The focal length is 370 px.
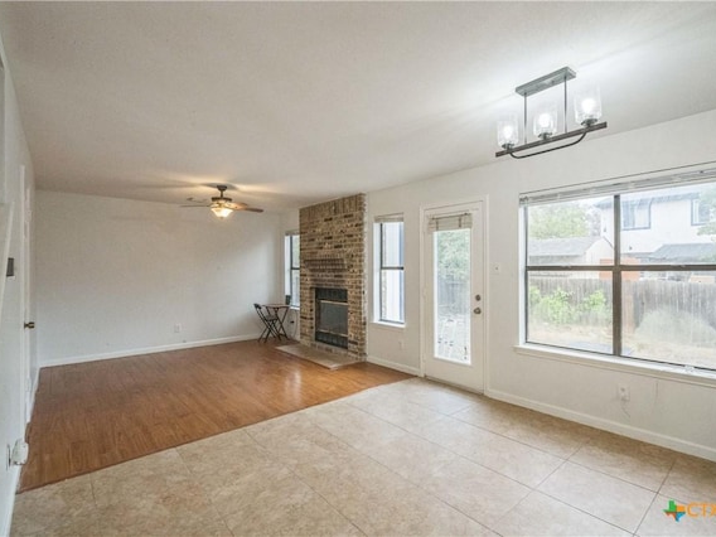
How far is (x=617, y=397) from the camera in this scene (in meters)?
2.88

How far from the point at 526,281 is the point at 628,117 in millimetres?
1584

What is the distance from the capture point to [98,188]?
16.1 feet

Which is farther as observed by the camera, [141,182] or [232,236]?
[232,236]

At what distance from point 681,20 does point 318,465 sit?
10.2 feet

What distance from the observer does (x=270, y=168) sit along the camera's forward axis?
3.92 metres

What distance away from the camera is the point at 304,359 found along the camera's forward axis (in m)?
5.35

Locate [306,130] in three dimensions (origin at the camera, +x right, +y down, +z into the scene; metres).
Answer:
(-0.39, -1.06, 2.82)

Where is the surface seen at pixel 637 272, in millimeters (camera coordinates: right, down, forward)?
(2246, 36, 2873)

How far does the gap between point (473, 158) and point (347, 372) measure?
9.67ft

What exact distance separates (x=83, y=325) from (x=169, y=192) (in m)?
2.31

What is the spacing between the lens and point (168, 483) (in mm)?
2335

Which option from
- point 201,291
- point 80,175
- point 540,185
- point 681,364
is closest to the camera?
point 681,364

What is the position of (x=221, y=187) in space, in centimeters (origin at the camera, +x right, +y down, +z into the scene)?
(-173, -103, 469)

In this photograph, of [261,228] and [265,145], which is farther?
[261,228]

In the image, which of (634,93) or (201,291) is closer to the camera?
(634,93)

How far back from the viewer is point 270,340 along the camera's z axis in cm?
677

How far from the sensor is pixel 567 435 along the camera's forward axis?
9.39 feet

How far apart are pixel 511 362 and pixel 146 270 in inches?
213

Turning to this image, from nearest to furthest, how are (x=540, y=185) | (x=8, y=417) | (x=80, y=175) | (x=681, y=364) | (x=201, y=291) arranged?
(x=8, y=417) → (x=681, y=364) → (x=540, y=185) → (x=80, y=175) → (x=201, y=291)

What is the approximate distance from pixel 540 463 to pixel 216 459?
88.7 inches

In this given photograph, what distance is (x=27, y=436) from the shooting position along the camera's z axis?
2994 millimetres

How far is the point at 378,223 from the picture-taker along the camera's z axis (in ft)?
16.8
